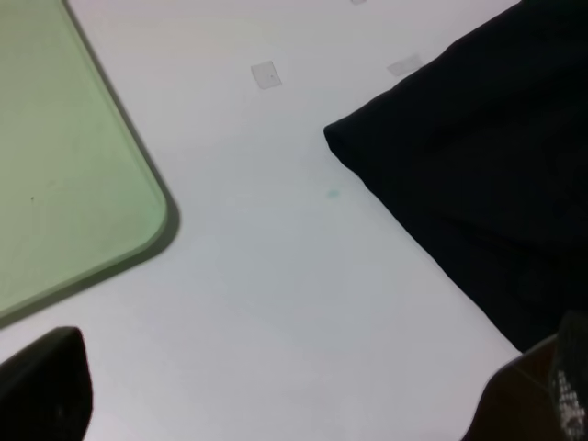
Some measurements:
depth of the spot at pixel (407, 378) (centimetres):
35.6
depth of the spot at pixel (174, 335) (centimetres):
37.2
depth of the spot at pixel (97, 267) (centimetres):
39.0
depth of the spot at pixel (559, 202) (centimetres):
40.8
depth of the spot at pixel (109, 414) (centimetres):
9.9
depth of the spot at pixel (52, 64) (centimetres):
49.3
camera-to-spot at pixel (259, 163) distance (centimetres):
44.1
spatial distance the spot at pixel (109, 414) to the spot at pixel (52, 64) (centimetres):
46.7
